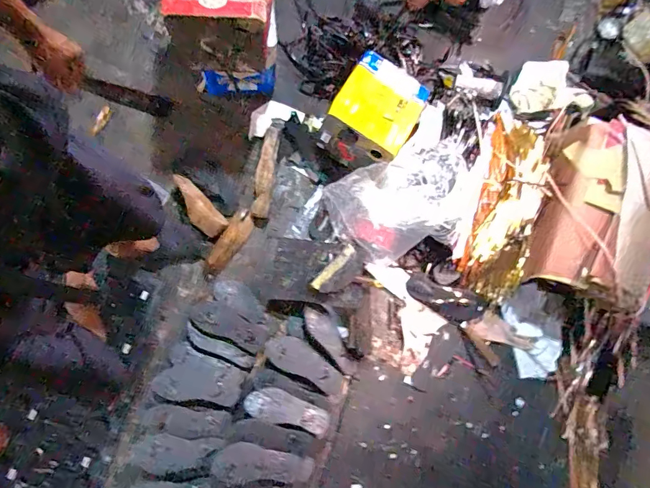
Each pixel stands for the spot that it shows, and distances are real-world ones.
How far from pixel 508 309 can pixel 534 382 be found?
0.252 metres

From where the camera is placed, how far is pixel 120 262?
1206mm

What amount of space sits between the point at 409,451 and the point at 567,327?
2.144ft

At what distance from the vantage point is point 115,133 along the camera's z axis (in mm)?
1271

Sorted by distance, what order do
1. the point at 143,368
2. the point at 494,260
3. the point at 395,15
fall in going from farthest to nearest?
the point at 395,15
the point at 494,260
the point at 143,368

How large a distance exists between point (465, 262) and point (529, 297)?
0.235 m

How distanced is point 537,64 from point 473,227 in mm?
709

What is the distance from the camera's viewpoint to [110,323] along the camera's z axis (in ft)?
3.876

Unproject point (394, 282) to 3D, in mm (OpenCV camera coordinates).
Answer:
(224, 125, 1307)

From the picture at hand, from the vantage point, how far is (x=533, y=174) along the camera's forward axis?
4.284 ft

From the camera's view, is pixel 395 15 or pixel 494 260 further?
pixel 395 15

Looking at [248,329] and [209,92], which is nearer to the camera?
[248,329]

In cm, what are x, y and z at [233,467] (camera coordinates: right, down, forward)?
(-24.6, 60.1, 108.5)

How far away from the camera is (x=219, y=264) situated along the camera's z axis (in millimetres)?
1247

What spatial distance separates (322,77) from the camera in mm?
1400

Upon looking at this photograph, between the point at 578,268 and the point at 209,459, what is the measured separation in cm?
115.0

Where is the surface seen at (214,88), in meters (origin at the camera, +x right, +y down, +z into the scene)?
(-0.375, -0.528, 1.350)

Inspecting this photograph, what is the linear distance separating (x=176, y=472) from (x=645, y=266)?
1482mm

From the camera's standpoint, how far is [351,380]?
1.229 m

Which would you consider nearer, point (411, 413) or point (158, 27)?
point (411, 413)

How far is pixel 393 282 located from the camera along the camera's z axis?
1.308 metres

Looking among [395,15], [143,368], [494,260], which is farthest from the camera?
[395,15]

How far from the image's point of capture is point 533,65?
1476 millimetres
